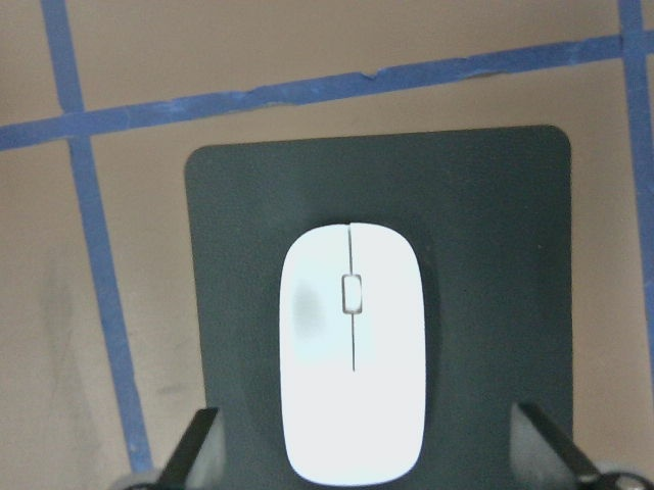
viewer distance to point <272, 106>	21.0 centimeters.
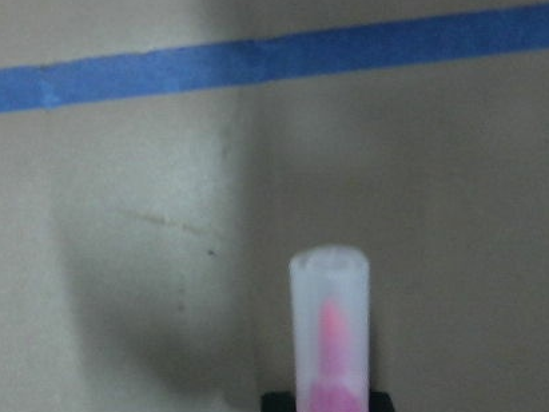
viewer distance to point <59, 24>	14.4 centimeters.
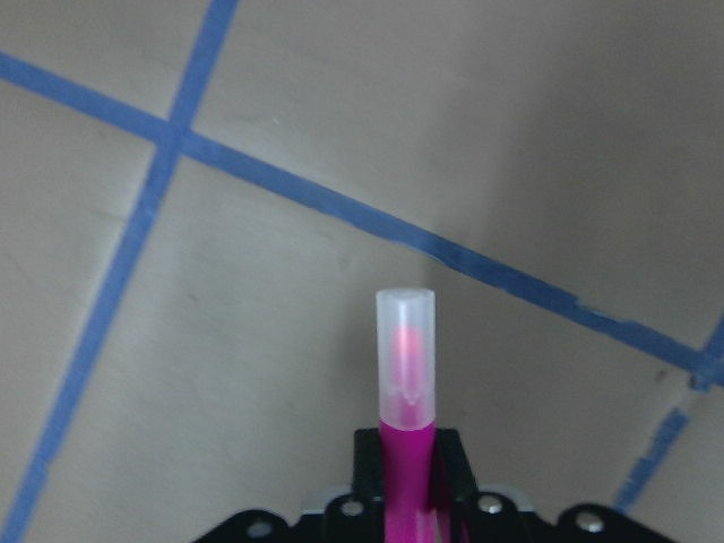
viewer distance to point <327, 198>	21.1 centimeters.
